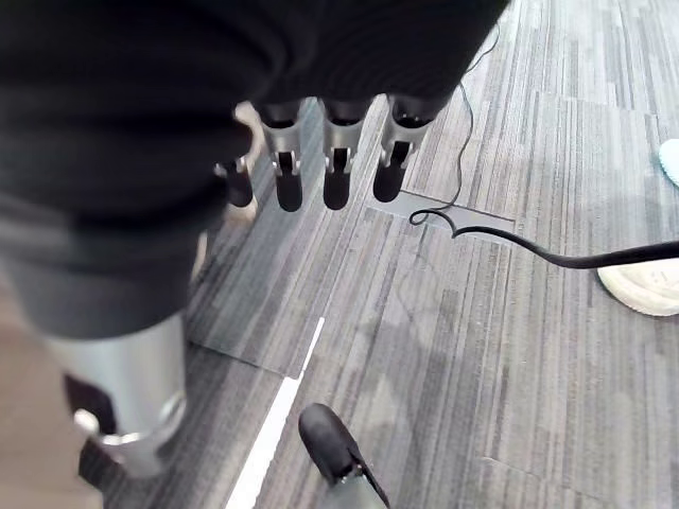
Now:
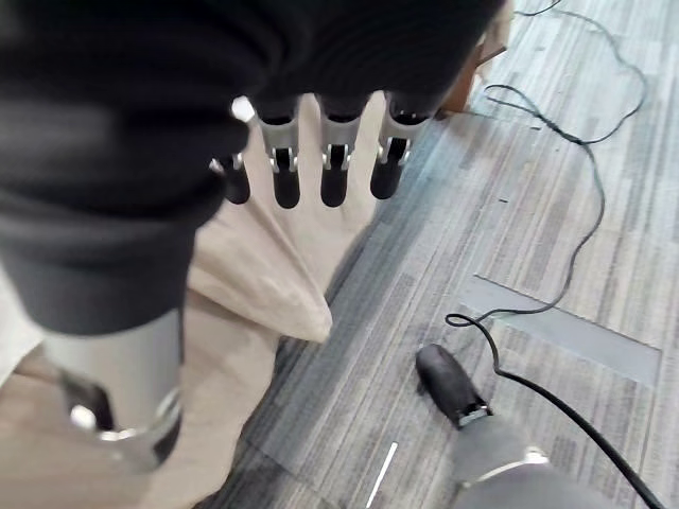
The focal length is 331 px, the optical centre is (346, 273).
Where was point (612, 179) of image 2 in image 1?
on the gripper
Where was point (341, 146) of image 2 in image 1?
on the gripper
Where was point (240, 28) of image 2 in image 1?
on the gripper
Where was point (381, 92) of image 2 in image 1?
on the gripper
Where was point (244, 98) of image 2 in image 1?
on the gripper
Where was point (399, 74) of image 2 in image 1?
on the gripper
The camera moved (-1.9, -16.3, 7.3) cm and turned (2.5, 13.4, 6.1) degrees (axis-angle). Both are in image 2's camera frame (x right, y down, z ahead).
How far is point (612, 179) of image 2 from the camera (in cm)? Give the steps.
Match in image 1: it moves with the camera, so can't triangulate
Depth ≈ 4.6 cm
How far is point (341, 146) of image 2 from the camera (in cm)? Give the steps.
Match in image 1: it moves with the camera, so can't triangulate
Depth ≈ 15.3 cm
